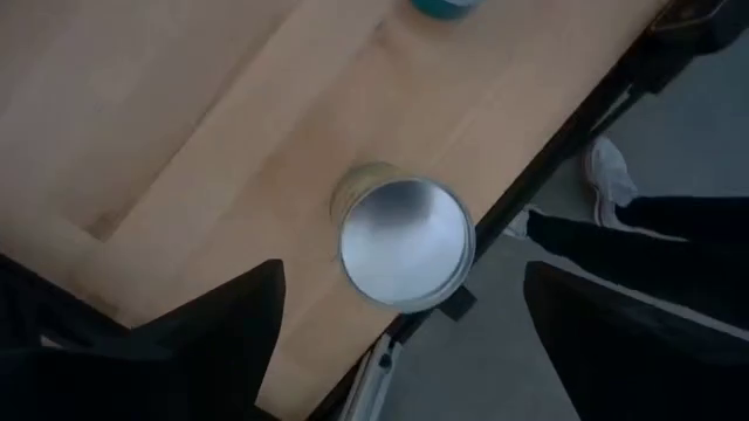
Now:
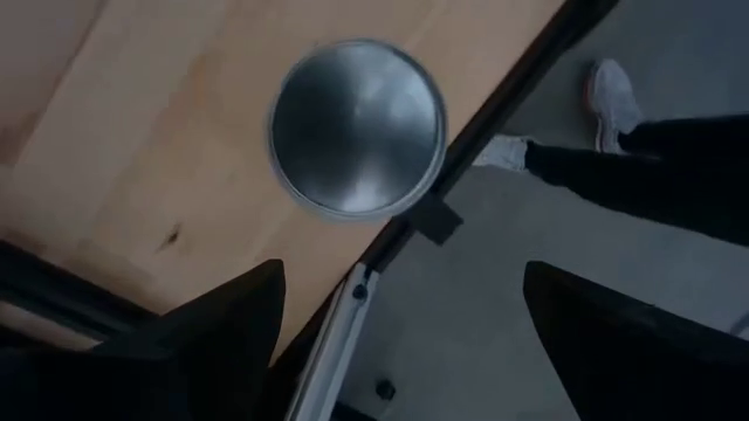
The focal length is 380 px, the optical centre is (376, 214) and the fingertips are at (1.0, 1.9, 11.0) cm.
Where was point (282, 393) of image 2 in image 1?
out of view
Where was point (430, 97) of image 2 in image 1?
[462, 222]
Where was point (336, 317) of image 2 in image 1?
[364, 382]
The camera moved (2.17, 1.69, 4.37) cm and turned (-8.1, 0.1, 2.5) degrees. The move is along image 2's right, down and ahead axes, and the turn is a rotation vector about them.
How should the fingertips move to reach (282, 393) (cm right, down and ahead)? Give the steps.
Match in image 1: out of view, so can't triangulate
Estimated depth ≈ 25.7 cm
Right of the camera = (x - centre x) × depth / focal length = (282 - 376) × 25.7 / 380 = -6.4 cm
Down from the camera = (y - centre y) × depth / focal length = (393 - 214) × 25.7 / 380 = 12.1 cm
Offset = (right, down, depth) - fingertips = (-6.4, 12.1, 25.7) - (1.0, 1.9, 11.0) = (-7.4, 10.2, 14.7) cm
Between the fingers? no
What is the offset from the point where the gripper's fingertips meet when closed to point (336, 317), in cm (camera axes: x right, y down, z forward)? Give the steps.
Match in image 1: (364, 382)
Lens distortion: small
With the camera's turn undone = (364, 382) rotated by (8.1, -0.1, -2.5) degrees = (370, 322)
Shift in x = 370 - 336 = 34 px
Pixels from centre = 370 - 376 = -6 px
Depth = (focal length × move right - pixels from centre × move ahead) / shift = (380 × 2.17 - (-6) × 4.37) / 34 = (824.6 - (-26.22)) / 34 = 850.82 / 34 = 25.0 cm
Right of the camera = (x - centre x) × depth / focal length = (336 - 376) × 25.0 / 380 = -2.6 cm
Down from the camera = (y - centre y) × depth / focal length = (317 - 214) × 25.0 / 380 = 6.8 cm
Offset = (right, down, depth) - fingertips = (-2.6, 6.8, 25.0) - (1.0, 1.9, 11.0) = (-3.6, 4.9, 14.0) cm
Between the fingers? no
